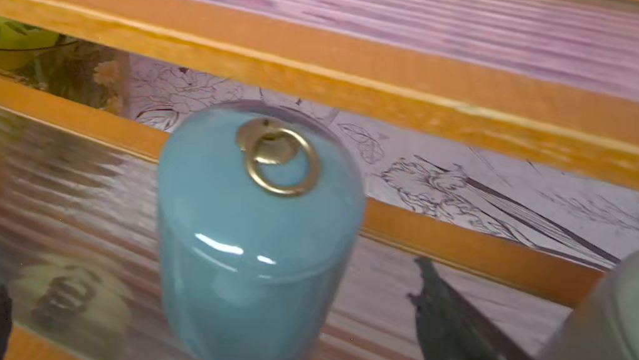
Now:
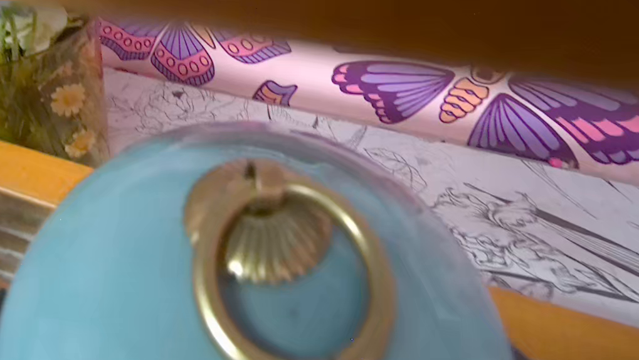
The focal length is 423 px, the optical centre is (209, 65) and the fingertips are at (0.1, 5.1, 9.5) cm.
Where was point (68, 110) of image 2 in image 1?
[106, 80]
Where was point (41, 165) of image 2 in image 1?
[105, 119]
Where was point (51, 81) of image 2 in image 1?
[94, 58]
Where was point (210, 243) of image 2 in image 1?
[249, 150]
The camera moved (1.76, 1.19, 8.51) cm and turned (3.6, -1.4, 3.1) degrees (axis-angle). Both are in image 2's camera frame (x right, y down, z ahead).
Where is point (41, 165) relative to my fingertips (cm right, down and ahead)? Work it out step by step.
In image 1: (105, 119)
Lens distortion: small
Without the rotation = (105, 119) rotated by (-3.6, 1.4, -3.1) degrees = (119, 151)
Shift in x = 119 - 41 = 78 px
Pixels from centre = 119 - 209 = -90 px
Depth = (focal length · move right - pixels from centre · move ahead) / shift = (423 · 1.76 - (-90) · 8.51) / 78 = (744.48 - (-765.9)) / 78 = 1510.38 / 78 = 19.4 cm
Right of the camera ≈ -7.7 cm
Down from the camera ≈ 4.3 cm
From the fingertips = (right, down, depth) - fingertips = (-7.7, 4.3, 19.4) - (0.1, 5.1, 9.5) = (-7.8, -0.8, 9.9) cm
Between the fingers? no
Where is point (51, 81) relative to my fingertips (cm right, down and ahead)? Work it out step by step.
In image 1: (94, 58)
Lens distortion: small
Without the rotation = (94, 58) rotated by (-3.6, 1.4, -3.1) degrees = (105, 90)
Shift in x = 105 - 51 = 54 px
Pixels from centre = 105 - 209 = -104 px
Depth = (focal length · move right - pixels from centre · move ahead) / shift = (423 · 1.76 - (-104) · 8.51) / 54 = (744.48 - (-885.04)) / 54 = 1629.52 / 54 = 30.2 cm
Right of the camera = (x - centre x) · depth / focal length = (51 - 209) · 30.2 / 423 = -11.3 cm
Down from the camera = (y - centre y) · depth / focal length = (81 - 65) · 30.2 / 423 = 1.1 cm
From the fingertips = (right, down, depth) - fingertips = (-11.3, 1.1, 30.2) - (0.1, 5.1, 9.5) = (-11.4, -4.0, 20.7) cm
Between the fingers? no
